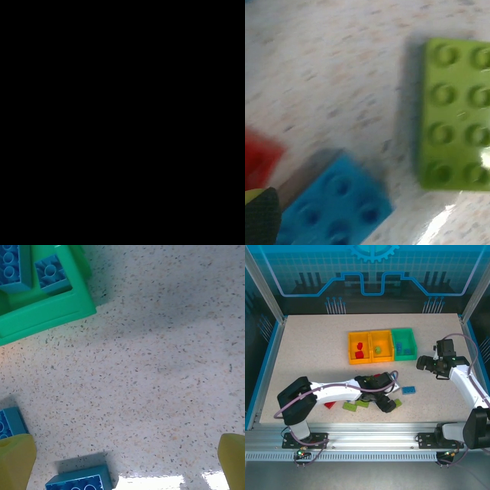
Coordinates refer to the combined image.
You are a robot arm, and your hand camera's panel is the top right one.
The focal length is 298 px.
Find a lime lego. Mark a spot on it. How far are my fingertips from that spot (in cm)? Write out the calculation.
Where the fingertips would meet: pixel (399, 205), depth ≈ 9.3 cm
Lime lego: pixel (460, 113), depth ≈ 12.4 cm
Ahead = object depth - fingertip depth = 12.4 - 9.3 = 3.1 cm
Right of the fingertips ≈ 2.6 cm
Down from the fingertips ≈ -2.7 cm
Distance = √(ahead² + right² + down²) = √(3.1² + 2.6² + (-2.7)²) = 4.9 cm
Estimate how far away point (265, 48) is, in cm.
13.4
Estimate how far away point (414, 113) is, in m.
0.141
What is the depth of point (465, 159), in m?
0.124
